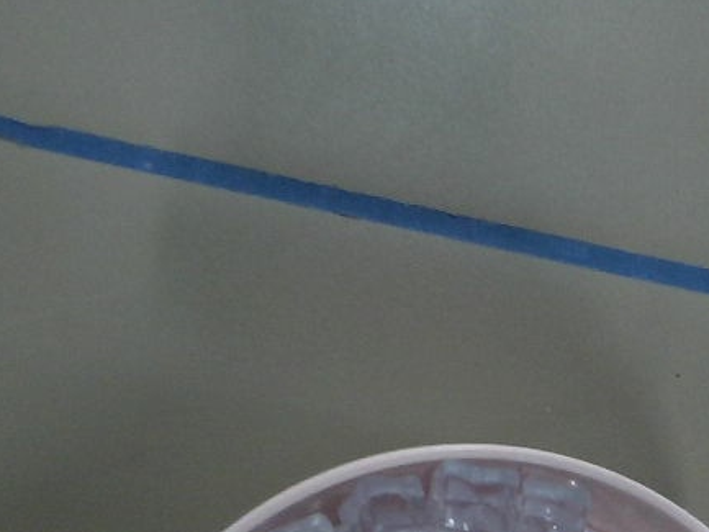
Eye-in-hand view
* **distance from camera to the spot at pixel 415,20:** 30.1 centimetres
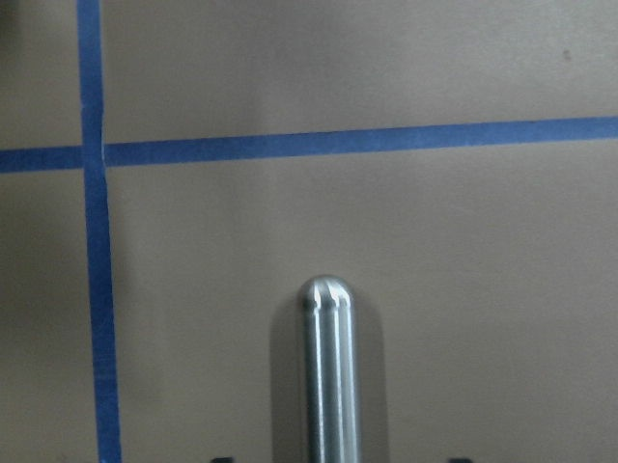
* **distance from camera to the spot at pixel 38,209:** 18.7 centimetres
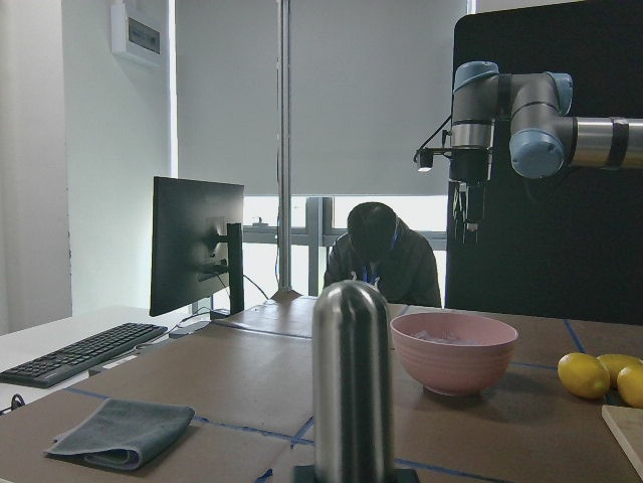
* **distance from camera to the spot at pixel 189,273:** 119.9 centimetres
